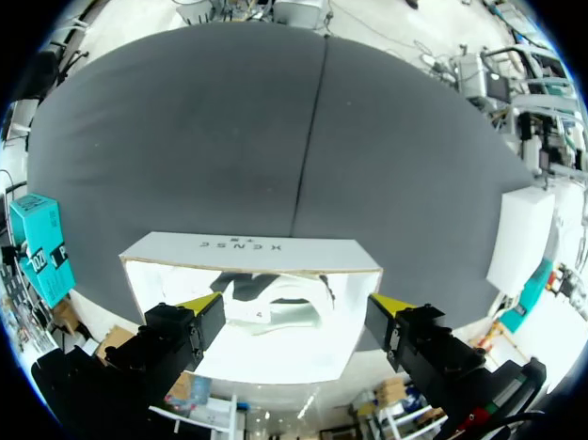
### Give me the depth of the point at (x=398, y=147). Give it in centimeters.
Depth: 29.0 centimeters.

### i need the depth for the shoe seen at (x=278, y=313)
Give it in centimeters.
28.3 centimeters.

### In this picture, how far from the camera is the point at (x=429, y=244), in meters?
0.350 meters or so.

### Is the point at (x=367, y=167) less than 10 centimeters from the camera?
Nope

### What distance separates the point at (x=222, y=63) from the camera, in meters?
0.232 meters, roughly.

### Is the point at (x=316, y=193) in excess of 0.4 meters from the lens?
Nope

